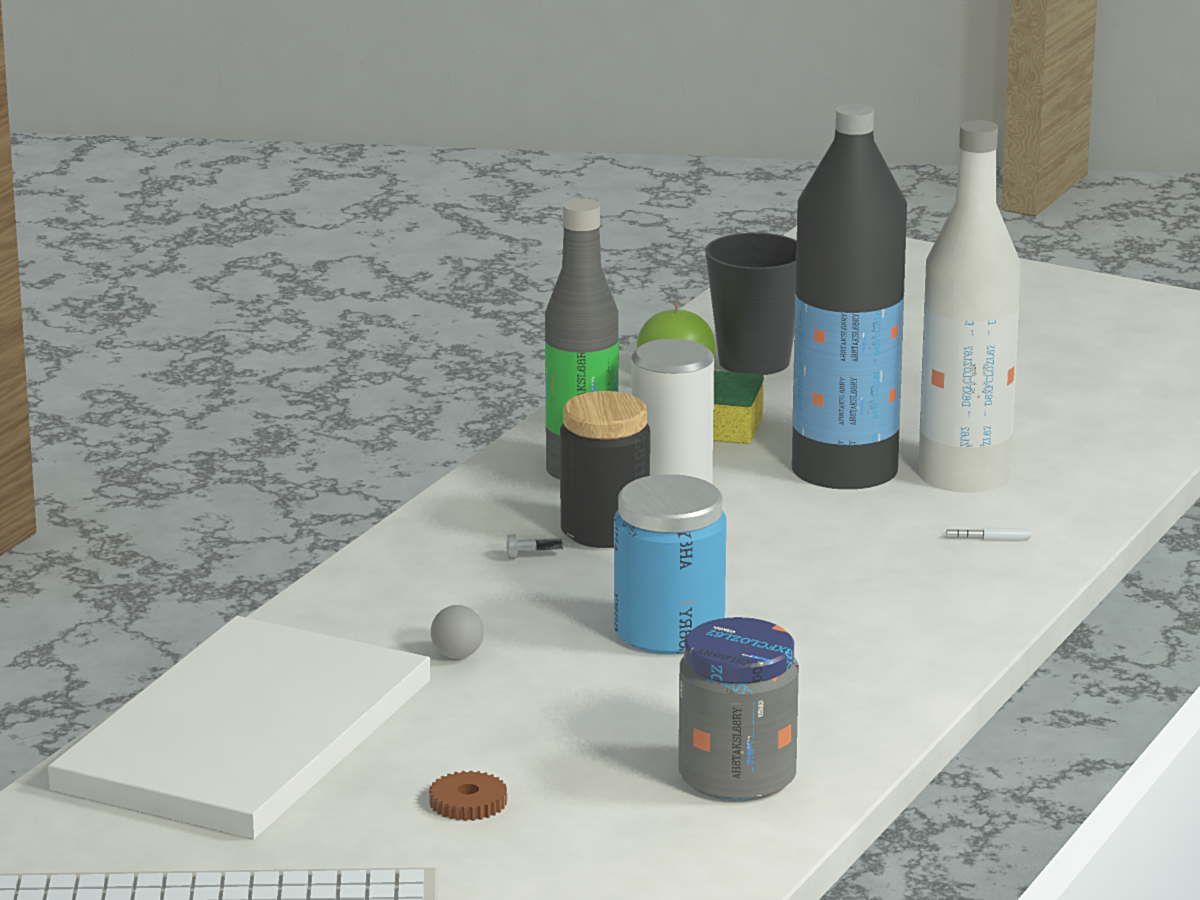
How distant is the cup at <753, 300> from the bolt at <531, 545>?
A) 0.9 feet
B) 1.4 feet
Answer: B)
How distant is the jar at <738, 709> from the spot at pixel <892, 449>?
A) 1.9 feet
B) 3.9 feet
Answer: A)
How distant is the spot at pixel <745, 703> from the spot at pixel <248, 837>?
A) 2.5 feet
B) 1.1 feet
Answer: B)
